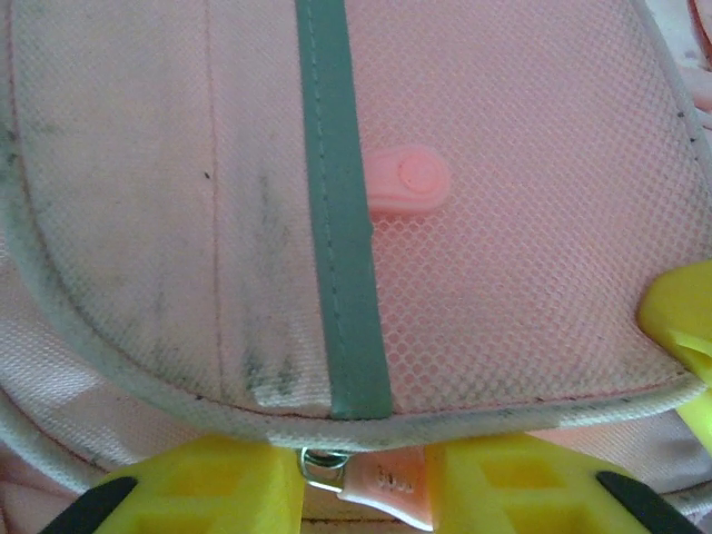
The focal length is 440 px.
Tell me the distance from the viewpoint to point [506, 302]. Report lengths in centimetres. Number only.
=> 9
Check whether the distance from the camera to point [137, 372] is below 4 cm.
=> no
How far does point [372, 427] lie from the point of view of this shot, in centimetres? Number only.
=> 7
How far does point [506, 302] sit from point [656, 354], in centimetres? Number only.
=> 3
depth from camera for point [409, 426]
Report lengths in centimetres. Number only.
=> 7
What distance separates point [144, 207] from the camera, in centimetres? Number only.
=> 8
